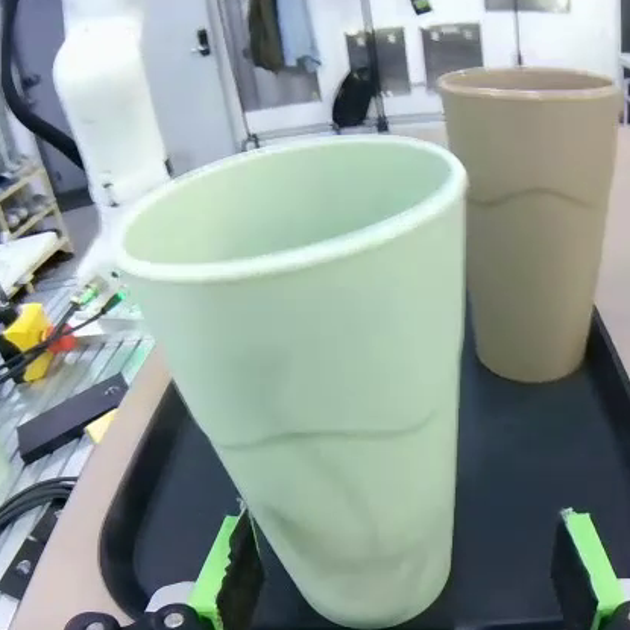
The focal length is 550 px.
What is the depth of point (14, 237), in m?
2.418
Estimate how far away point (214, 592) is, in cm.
10.3
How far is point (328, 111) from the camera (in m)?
3.467
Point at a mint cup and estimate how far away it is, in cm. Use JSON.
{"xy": [293, 272], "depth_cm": 9.3}
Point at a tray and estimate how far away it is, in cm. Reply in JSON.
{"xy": [550, 447], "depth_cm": 26.2}
